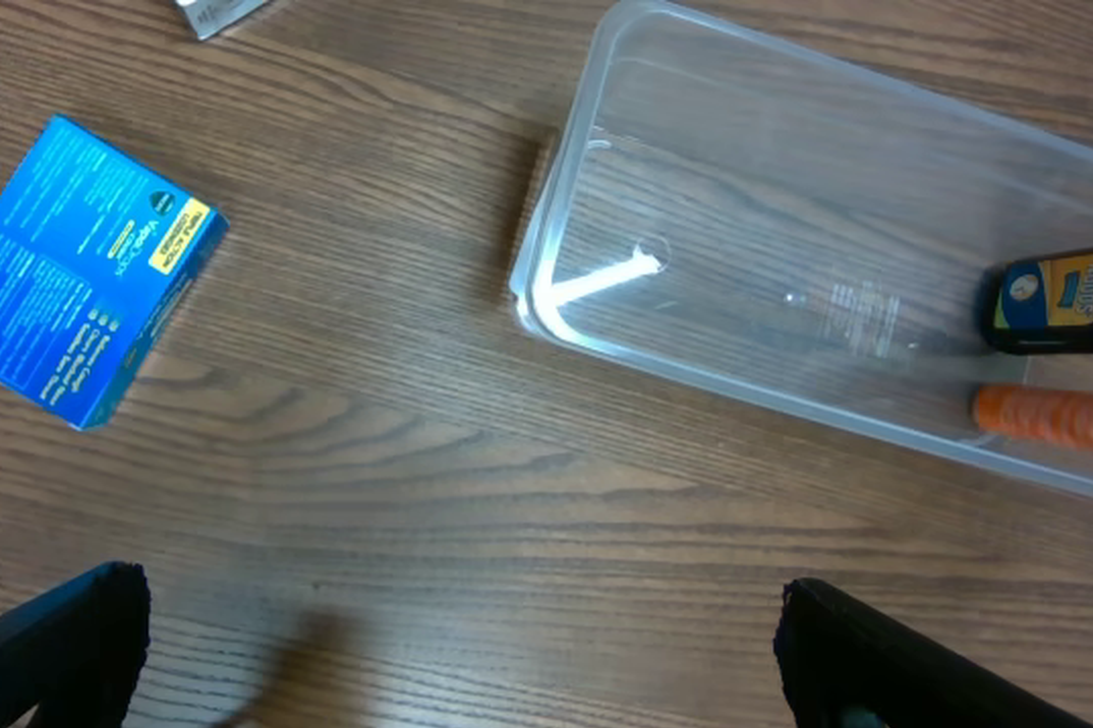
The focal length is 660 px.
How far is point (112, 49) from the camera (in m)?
0.309
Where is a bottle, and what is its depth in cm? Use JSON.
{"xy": [1043, 291], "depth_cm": 33.1}
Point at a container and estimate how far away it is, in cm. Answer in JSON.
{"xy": [786, 204], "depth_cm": 35.1}
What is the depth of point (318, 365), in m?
0.320
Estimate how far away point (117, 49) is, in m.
0.309
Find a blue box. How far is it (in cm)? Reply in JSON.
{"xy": [94, 243], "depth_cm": 28.1}
